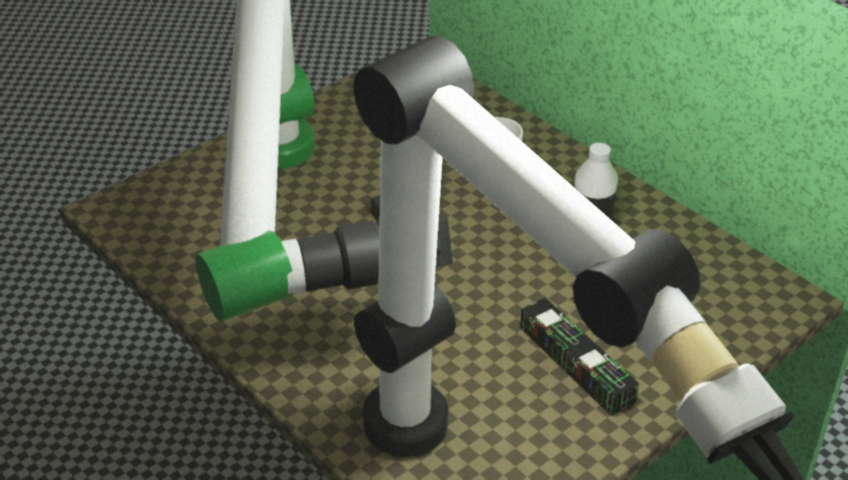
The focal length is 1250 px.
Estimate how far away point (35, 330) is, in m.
2.828
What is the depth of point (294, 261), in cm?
155.0
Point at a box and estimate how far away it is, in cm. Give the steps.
Pixel: (579, 356)
Endpoints: (527, 306), (629, 404)
Size in pixels = sqrt((629 - 527)^2 + (404 - 306)^2) = 141 px
Real size: about 20.3 cm
Distance from the camera = focal length * real size / size in pixels = 1250 * 20.3 / 141 = 180.0 cm
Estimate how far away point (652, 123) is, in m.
2.011
